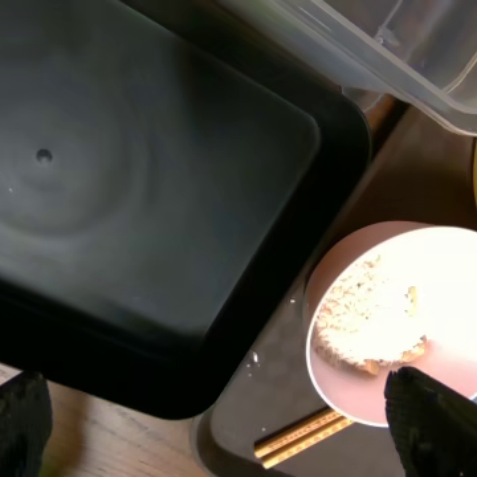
Q1. Exercise: find the lateral displacement from the fingertips to the whitish-pink bowl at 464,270. A rough figure will do. Answer in a sentence.
A1. The side offset from the fingertips to the whitish-pink bowl works out to 6 inches to the right.

Q2. How far away is the black tray at 107,280 from the hand's fingertips? A rough figure will do. Answer in a sentence.
A2. The straight-line distance between the gripper tips and the black tray at 107,280 is 6 inches.

Q3. Still short of the whitish-pink bowl after the jaws advance 9 inches straight ahead? (yes/no)
A3. No.

